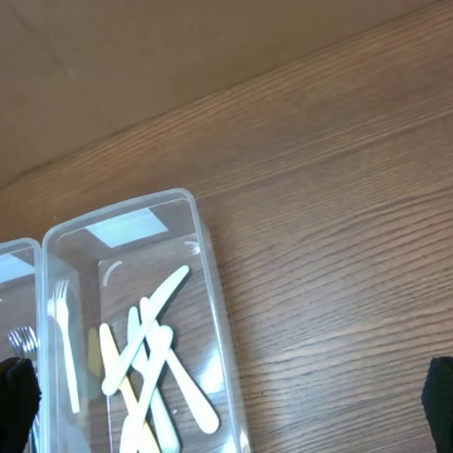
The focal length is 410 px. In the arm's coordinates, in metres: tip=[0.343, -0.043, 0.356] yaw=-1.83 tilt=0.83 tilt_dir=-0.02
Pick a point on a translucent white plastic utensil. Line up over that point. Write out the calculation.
Translucent white plastic utensil: at (205, 415)
Spot straight below the gripper: (313, 380)
Gap right in the image ≈ -0.114 m
Gap up in the image ≈ -0.037 m
Image right, in the arm's axes = (cos(yaw), sin(yaw)) = (cos(-1.83), sin(-1.83)) = (-0.256, -0.967)
Image up, in the arm's axes = (-sin(yaw), cos(yaw)) = (0.967, -0.256)
Move = gap right · image right + gap up · image up = -0.114 · (-0.256, -0.967) + (-0.037) · (0.967, -0.256) = (-0.007, 0.120) m
New position = tip + move = (0.343, -0.043) + (-0.007, 0.120) = (0.336, 0.077) m
Length of the move = √((-0.007)² + 0.120²) = 0.120 m
Lined up already (within 0.02 m)? 0.120 ≥ 0.02, so no
